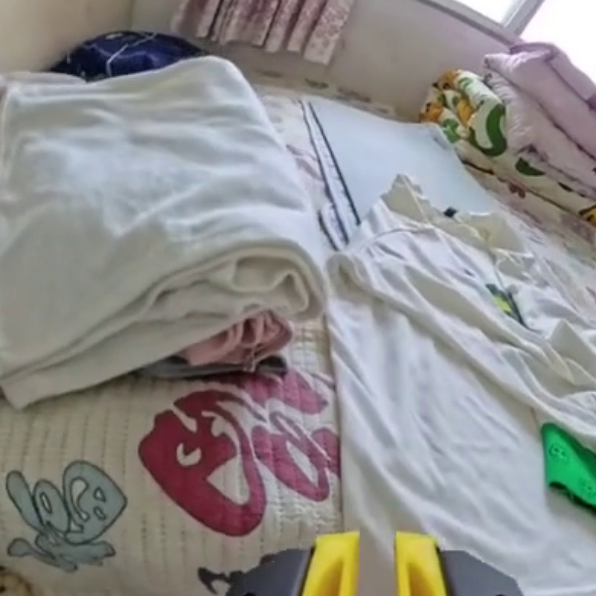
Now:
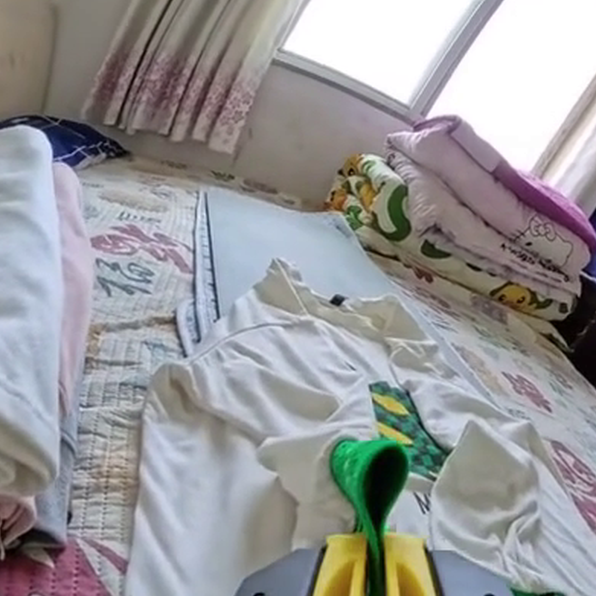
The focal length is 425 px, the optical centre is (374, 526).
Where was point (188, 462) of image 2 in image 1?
[359, 327]
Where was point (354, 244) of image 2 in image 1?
[452, 157]
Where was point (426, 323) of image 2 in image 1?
[523, 238]
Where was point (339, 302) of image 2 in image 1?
[451, 214]
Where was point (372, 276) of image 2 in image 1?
[472, 189]
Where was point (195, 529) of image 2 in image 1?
[374, 369]
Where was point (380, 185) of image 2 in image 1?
[478, 103]
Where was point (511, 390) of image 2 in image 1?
[593, 304]
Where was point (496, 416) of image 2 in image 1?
[580, 323]
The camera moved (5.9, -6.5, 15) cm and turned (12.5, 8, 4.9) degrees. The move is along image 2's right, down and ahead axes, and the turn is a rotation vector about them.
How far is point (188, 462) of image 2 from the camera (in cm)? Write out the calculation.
Match in image 1: (359, 327)
Lens distortion: too large to triangulate
Depth ≈ 32.3 cm
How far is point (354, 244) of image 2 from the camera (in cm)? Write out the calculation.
Match in image 1: (452, 157)
Lens distortion: too large to triangulate
Depth ≈ 118.5 cm
